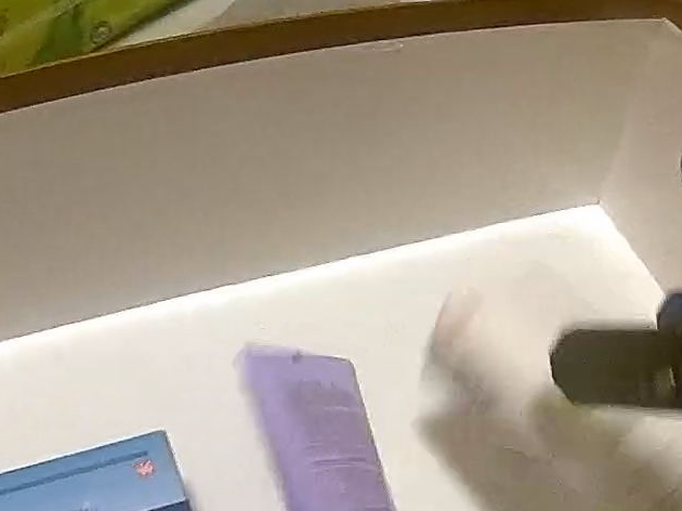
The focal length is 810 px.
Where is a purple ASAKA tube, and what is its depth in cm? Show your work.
Pixel: (318, 484)
Edges: (287, 508), (384, 477)
Apparent span = √((384 − 287)² + (508 − 477)²) = 102 px
Physical span ≈ 3.3 cm
Depth = focal length × physical span ÷ apparent span = 810 × 3.3 ÷ 102 = 26.2 cm
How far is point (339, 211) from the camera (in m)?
0.305
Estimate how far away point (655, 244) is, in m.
0.322
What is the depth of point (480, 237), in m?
0.340
